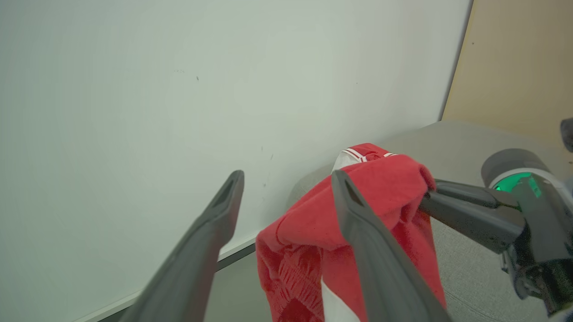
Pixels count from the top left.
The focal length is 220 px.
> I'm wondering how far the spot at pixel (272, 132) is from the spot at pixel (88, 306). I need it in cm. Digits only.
65.9
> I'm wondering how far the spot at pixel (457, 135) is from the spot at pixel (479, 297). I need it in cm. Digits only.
74.0
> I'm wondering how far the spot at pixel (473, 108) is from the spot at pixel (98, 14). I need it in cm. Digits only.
140.4
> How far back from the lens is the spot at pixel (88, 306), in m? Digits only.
0.503
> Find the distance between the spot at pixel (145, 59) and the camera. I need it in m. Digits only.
0.432
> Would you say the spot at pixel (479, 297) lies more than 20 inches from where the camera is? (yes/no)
no
